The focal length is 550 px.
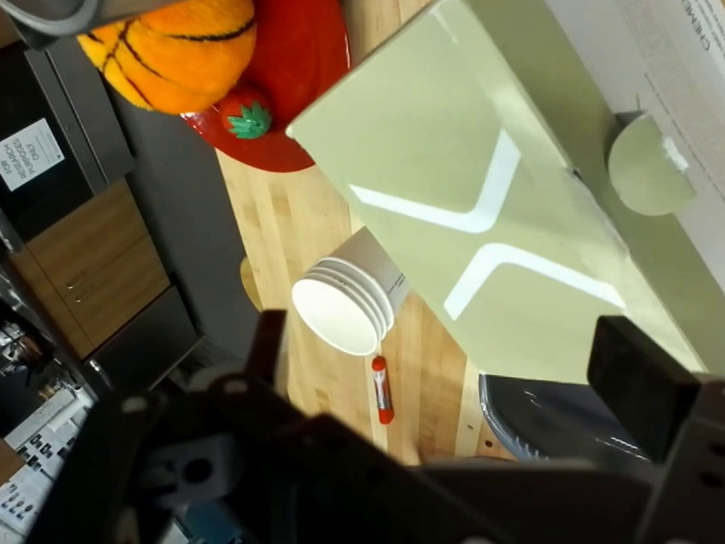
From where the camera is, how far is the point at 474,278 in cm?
22.8

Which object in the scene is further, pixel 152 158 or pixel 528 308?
pixel 152 158

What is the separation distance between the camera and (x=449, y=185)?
0.20 m

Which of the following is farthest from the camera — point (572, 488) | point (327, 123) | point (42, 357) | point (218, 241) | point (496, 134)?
point (42, 357)

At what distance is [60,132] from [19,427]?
203.1 cm

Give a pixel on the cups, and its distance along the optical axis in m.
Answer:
(340, 306), 0.411 m

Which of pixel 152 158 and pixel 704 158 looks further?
pixel 152 158

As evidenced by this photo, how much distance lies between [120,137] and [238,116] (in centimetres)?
258.4

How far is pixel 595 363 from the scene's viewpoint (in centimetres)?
16.0

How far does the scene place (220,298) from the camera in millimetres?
3277

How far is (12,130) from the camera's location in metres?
2.30

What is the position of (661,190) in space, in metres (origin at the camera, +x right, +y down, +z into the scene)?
(0.086, -0.024, 0.164)

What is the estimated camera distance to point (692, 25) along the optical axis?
0.24m

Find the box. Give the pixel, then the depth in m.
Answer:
(536, 205), 0.185 m

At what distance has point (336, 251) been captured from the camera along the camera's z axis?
43.1 centimetres

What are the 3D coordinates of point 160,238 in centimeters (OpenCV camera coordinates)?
(-119.1, -19.9, 321.8)

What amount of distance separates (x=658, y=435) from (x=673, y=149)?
0.08 metres

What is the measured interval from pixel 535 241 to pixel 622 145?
45mm

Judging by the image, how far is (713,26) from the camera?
0.25 meters
